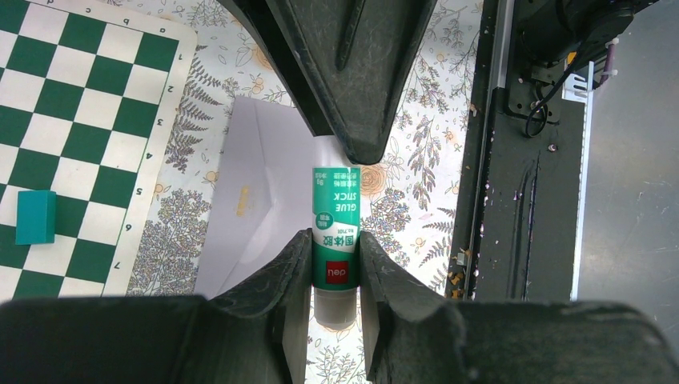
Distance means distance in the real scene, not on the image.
Please give distance of pixel (520, 51) from pixel (609, 173). Round it.
Answer: Approx. 19 centimetres
Which would the camera see as farther away: pixel (93, 250) or pixel (470, 78)?
Answer: Pixel (470, 78)
Pixel (520, 51) — depth? Round it.
Answer: Approx. 41 centimetres
